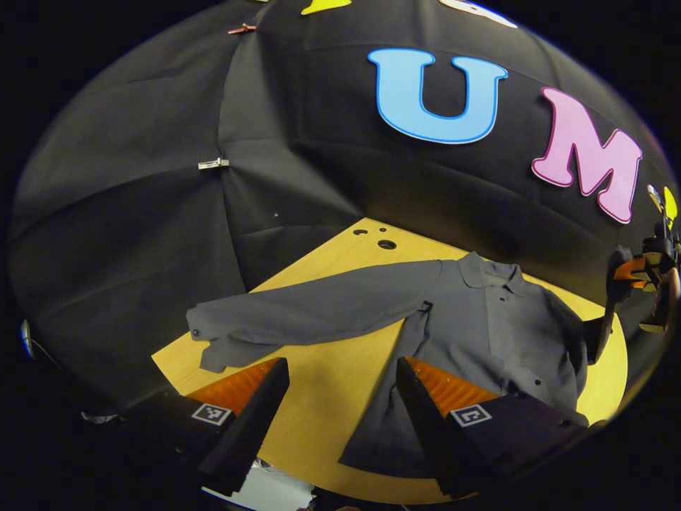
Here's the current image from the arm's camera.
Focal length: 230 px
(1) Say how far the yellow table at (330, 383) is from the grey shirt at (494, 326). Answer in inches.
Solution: approximately 12.8 in
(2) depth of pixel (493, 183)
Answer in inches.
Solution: approximately 17.2 in
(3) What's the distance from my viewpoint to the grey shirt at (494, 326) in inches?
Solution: approximately 13.6 in
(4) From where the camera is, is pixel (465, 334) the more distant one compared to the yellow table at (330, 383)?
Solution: yes
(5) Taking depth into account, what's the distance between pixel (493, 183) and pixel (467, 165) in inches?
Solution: approximately 3.3 in
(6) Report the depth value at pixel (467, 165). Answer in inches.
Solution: approximately 17.6 in
